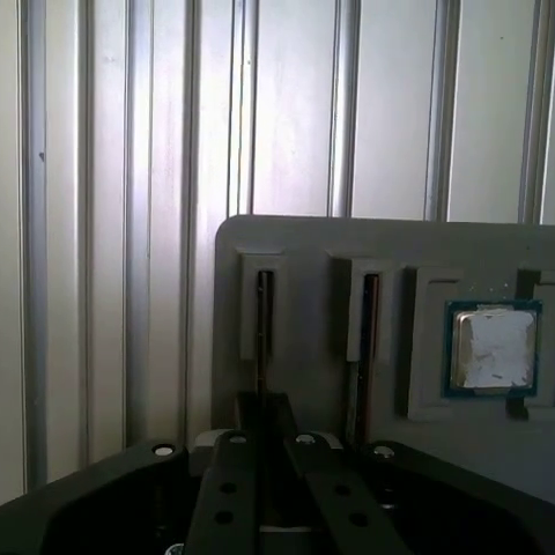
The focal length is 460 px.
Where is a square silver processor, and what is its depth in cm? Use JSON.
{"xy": [494, 346], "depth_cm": 16.6}
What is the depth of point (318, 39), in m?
0.173
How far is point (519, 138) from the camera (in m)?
0.179
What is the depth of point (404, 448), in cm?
11.3
